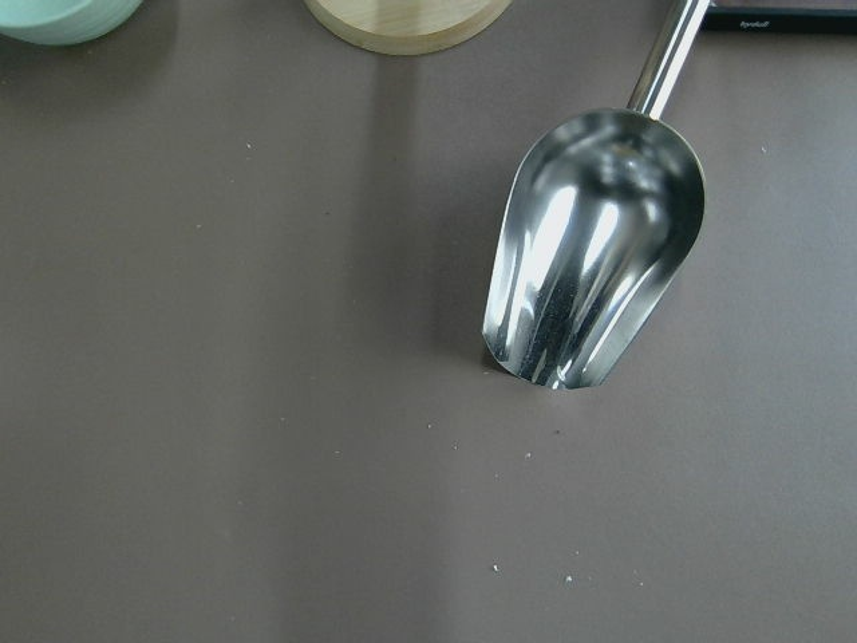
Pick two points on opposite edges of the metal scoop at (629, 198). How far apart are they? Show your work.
Physical size ≈ 9.4 cm
Edges: (536, 142), (695, 239)
Size in the image = √((695 - 536)² + (239 - 142)²) = 186 px
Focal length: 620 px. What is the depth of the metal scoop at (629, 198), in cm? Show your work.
Distance = focal length · physical size / size in the image = 620 · 9.4 / 186 = 31.3 cm
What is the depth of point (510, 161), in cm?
36.5
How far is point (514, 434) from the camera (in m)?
0.34
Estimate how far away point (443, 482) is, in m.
0.34
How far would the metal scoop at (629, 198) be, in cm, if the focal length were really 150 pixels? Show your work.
Distance = focal length · physical size / size in the image = 150 · 9.4 / 186 = 7.6 cm
